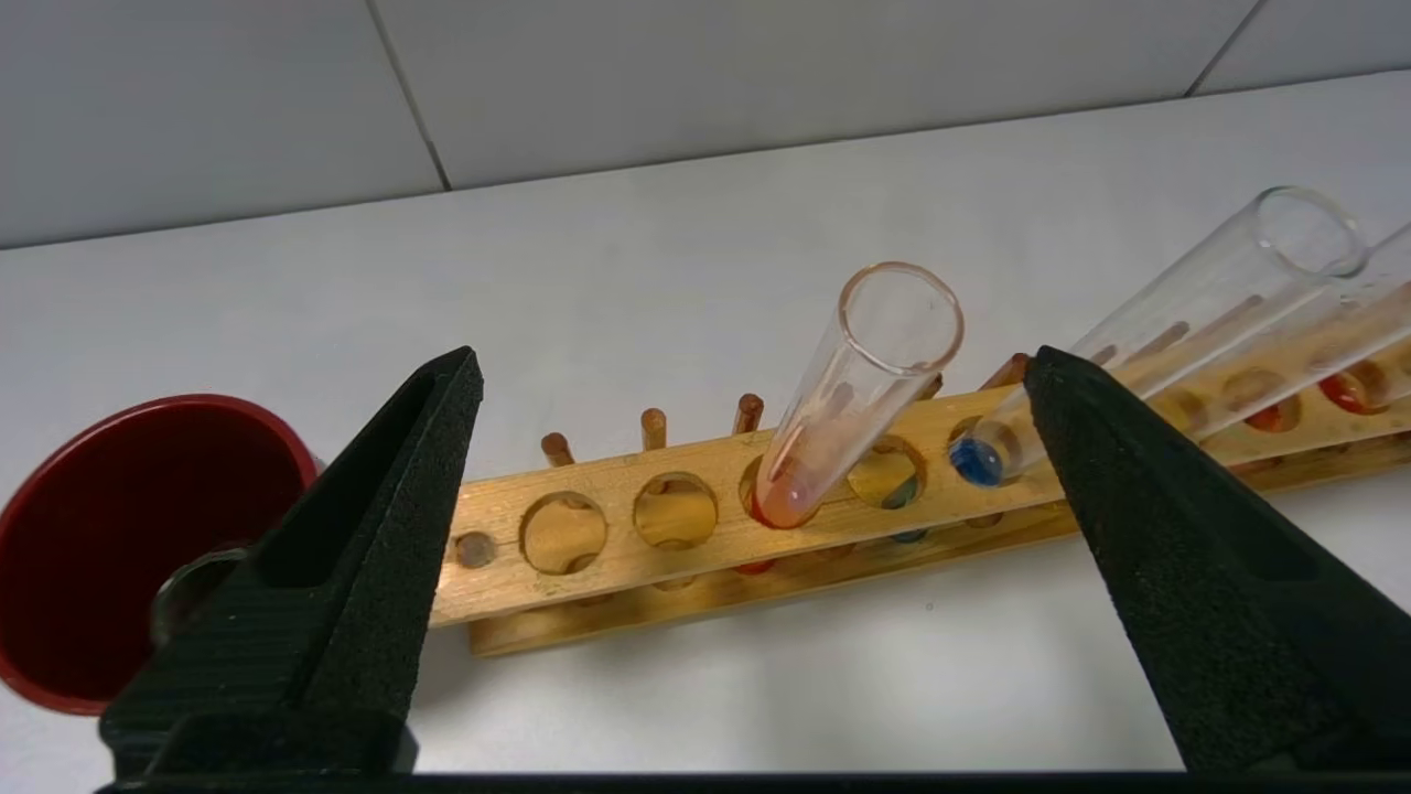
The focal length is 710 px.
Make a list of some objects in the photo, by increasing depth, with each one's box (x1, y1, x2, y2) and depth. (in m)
- clear glass test tube: [752, 261, 963, 528], 0.108 m
- clear glass test tube: [949, 186, 1367, 487], 0.114 m
- wooden test tube rack: [431, 386, 1411, 655], 0.189 m
- red cup: [0, 395, 319, 715], 0.203 m

